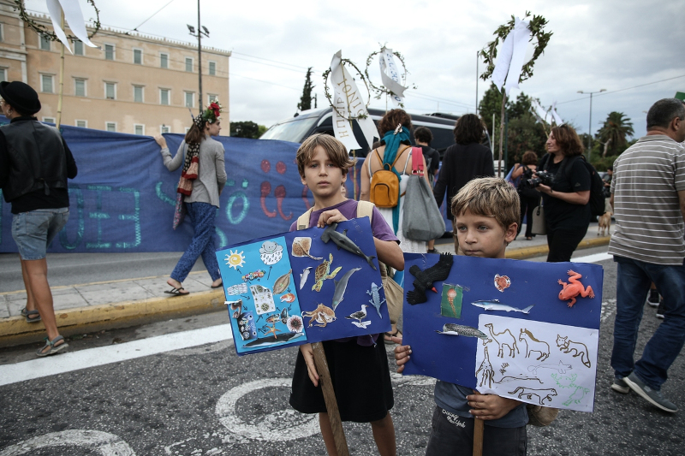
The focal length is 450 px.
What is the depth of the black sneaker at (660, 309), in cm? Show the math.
Edge pixels: (661, 298), (660, 319)
True size across the line of sight ~ 21.1 cm
Apparent size = sqrt((661 - 660)**2 + (319 - 298)**2) = 21 px
Depth = focal length * true size / apparent size = 450 * 21.1 / 21 = 452.1 cm
